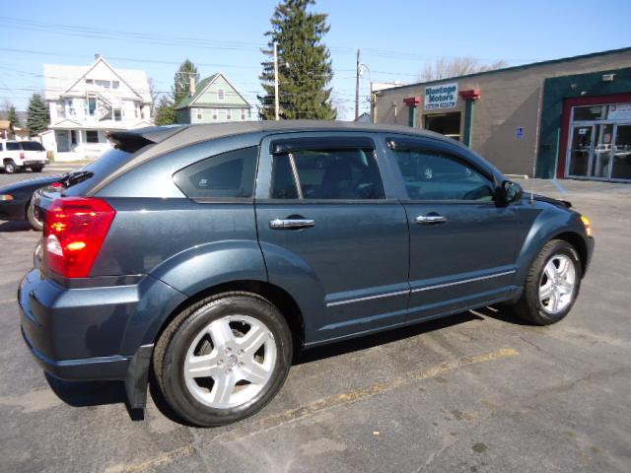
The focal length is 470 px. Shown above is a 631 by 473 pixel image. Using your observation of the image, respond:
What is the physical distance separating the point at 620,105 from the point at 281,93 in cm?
3107

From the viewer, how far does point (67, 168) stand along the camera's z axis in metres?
31.7

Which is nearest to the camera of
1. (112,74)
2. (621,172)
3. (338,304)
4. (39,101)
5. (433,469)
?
(433,469)

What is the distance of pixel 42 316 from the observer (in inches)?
94.6

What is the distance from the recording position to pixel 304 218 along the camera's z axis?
2.83 metres

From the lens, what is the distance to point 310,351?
3.77 meters

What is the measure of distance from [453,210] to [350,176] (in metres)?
0.87

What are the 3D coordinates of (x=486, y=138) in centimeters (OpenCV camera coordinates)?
(862, -495, 2389)

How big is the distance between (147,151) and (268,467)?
1.81m

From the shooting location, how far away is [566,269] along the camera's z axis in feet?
14.2

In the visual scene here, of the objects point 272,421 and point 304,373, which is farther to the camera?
point 304,373

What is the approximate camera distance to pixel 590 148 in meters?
19.6

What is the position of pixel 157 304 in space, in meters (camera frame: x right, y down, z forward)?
(-0.81, 0.35, 2.43)

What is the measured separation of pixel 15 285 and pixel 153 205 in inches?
160

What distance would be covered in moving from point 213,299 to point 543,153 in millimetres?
21859

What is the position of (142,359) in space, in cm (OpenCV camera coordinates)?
(-91, 64, 248)

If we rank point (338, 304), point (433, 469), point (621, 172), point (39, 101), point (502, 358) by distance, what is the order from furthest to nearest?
point (39, 101) → point (621, 172) → point (502, 358) → point (338, 304) → point (433, 469)

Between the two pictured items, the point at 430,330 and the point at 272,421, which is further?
the point at 430,330

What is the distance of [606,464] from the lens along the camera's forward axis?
2406mm

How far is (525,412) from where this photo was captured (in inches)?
113

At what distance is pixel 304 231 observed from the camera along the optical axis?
283 cm

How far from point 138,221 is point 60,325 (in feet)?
2.09

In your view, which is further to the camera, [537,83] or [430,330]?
[537,83]
